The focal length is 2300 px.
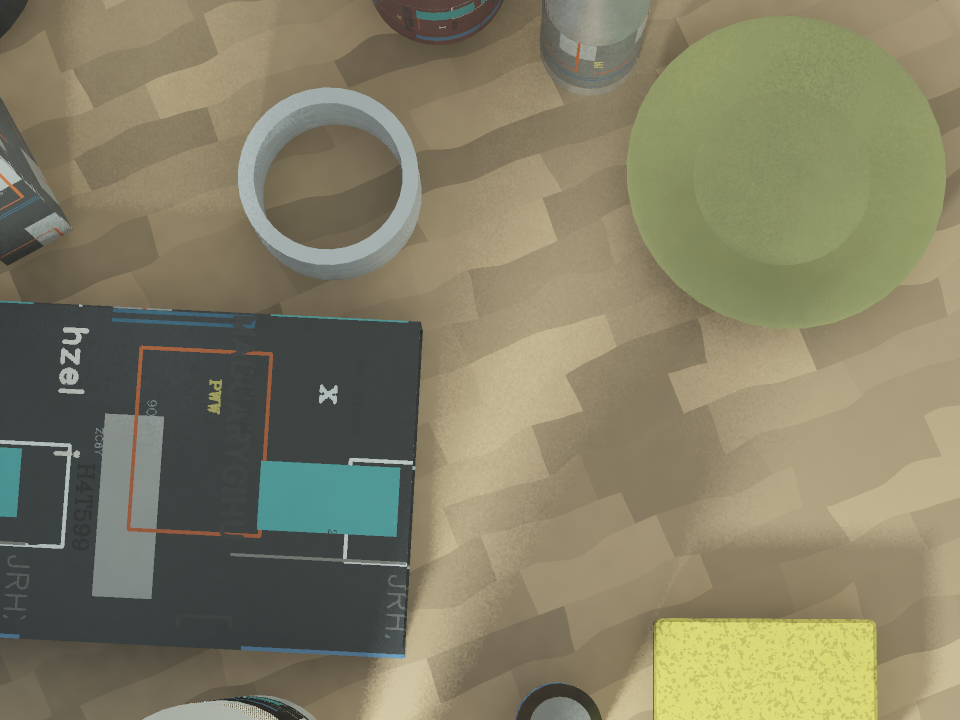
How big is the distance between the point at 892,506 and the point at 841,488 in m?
0.028

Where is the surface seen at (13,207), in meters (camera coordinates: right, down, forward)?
(-0.227, -0.074, 1.121)

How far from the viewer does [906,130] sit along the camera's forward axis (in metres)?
1.203

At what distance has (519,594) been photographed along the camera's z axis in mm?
1188

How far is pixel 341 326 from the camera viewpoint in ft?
3.850

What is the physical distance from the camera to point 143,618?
3.791 feet

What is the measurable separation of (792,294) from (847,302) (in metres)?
0.029

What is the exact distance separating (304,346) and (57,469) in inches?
5.49

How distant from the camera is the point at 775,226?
120.8cm

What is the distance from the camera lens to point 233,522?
1.161 meters

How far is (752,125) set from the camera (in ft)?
3.986

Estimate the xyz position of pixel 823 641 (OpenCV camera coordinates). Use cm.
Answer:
(17.2, 14.1, 115.3)

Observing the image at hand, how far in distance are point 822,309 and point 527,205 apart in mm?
164

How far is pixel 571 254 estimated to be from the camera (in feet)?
3.973

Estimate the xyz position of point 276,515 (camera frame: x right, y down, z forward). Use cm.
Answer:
(-10.3, 7.9, 116.1)

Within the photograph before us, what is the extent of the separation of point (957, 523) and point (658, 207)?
225 millimetres

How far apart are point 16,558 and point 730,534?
36.5 cm

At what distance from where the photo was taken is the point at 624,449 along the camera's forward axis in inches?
47.14
